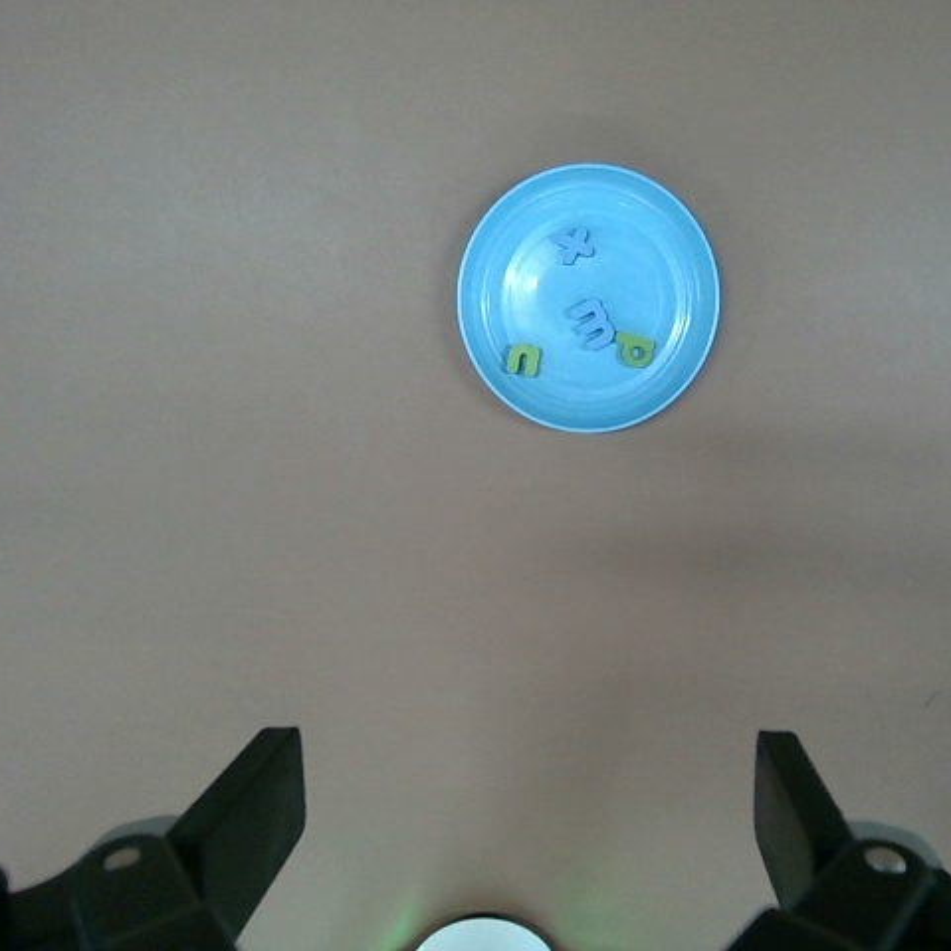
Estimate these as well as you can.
The camera sees the blue plate at a depth of 59.0 cm.
Edge to edge, the blue plate spans 20.1 cm.
